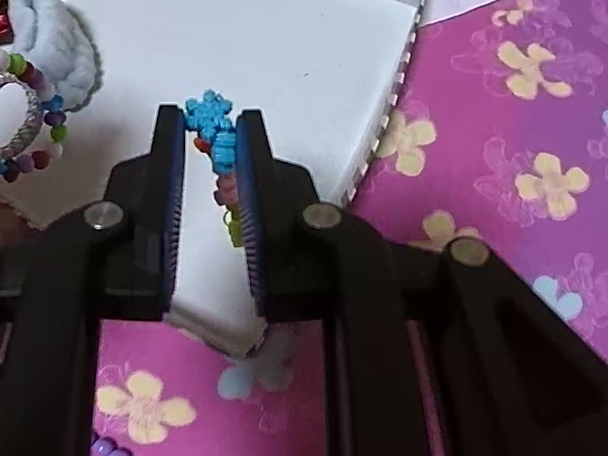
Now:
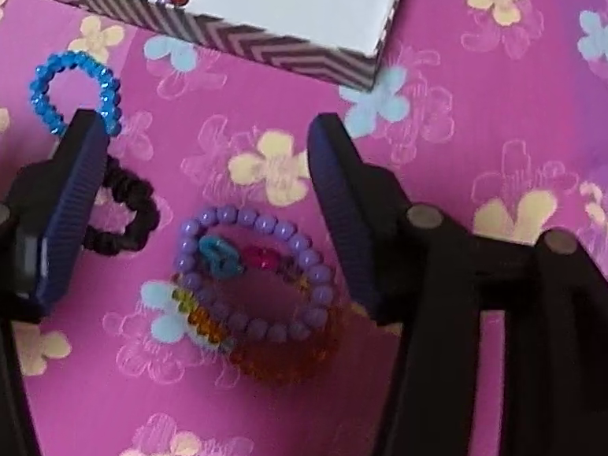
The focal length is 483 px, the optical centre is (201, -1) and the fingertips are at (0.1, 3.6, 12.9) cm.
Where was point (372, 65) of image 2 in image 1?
[252, 342]
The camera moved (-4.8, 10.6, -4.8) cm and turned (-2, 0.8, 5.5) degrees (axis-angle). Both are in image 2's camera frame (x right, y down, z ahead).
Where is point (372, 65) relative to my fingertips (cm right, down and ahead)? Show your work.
Same point in image 1: (252, 342)
Lens distortion: too large to triangulate
Depth ≈ 20.5 cm
Right of the camera ≈ 7.7 cm
Down from the camera ≈ 3.0 cm
Offset = (right, down, depth) - fingertips = (7.7, 3.0, 20.5) - (0.1, 3.6, 12.9) = (7.6, -0.6, 7.6) cm
Between the fingers? no
